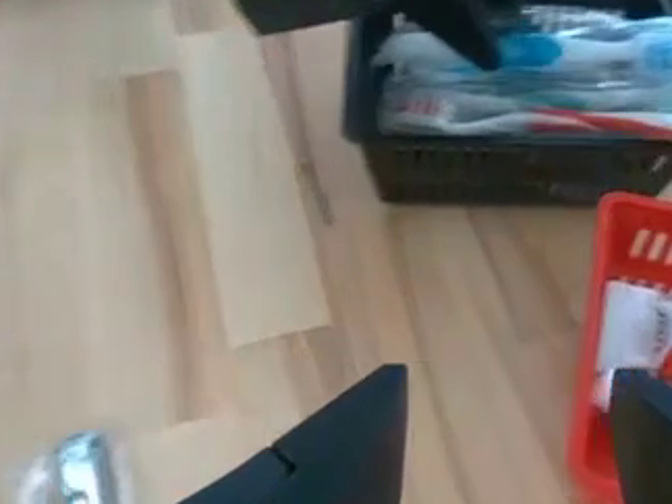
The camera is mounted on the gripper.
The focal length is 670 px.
Operator: Does the gap between the lens and the surface at (254, 3) exceed 5 in? (yes/no)
Robot: Yes.
Operator: In terms of distance from the camera, does the surface at (434, 496) exceed the surface at (235, 243)? (yes/no)
Robot: No.
Operator: For my depth test, please say which of the surface at (254, 382) and the surface at (376, 233) is the farther object.
Robot: That's the surface at (376, 233).
